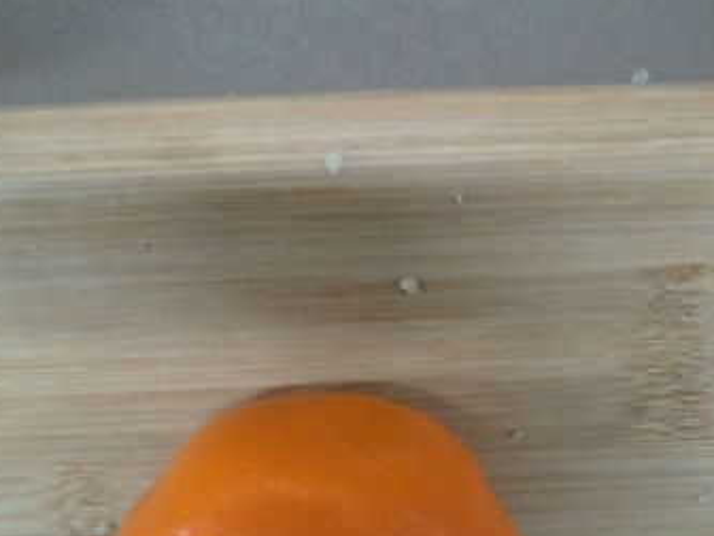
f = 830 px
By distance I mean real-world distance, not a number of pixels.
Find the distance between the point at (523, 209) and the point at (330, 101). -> Approx. 4.3 centimetres.
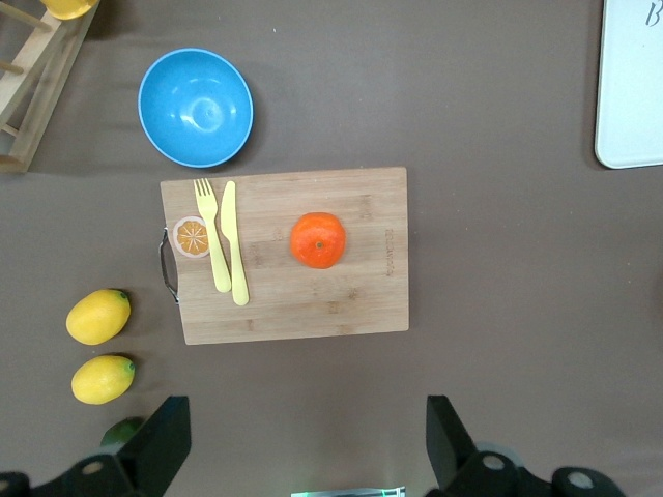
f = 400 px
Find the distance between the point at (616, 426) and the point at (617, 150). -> Approx. 45.2 centimetres.
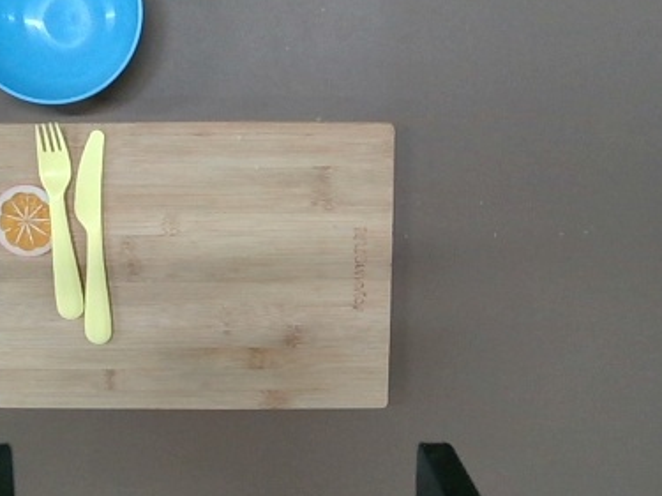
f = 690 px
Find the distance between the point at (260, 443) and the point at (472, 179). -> Approx. 28.9 centimetres.
